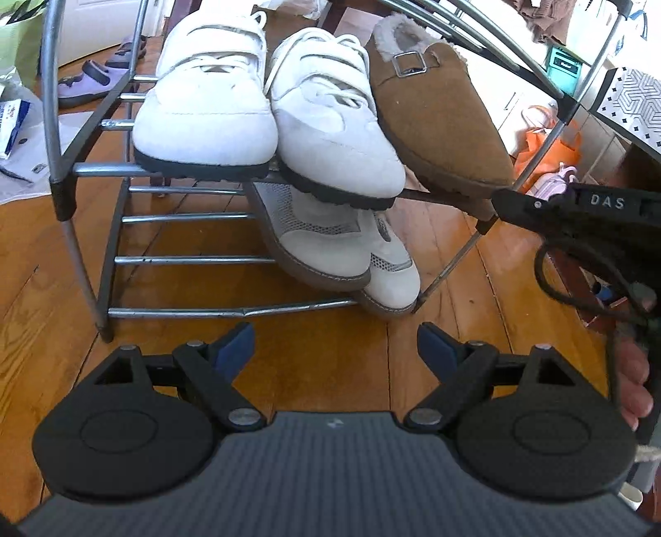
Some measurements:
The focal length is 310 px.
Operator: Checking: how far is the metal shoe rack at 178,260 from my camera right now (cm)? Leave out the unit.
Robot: 33.2
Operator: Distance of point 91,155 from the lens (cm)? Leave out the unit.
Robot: 41.5
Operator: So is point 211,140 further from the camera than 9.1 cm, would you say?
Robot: Yes.
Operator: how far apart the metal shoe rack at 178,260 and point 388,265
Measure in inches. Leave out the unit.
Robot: 9.9
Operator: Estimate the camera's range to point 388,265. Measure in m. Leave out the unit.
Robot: 0.372
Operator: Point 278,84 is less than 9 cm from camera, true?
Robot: No.
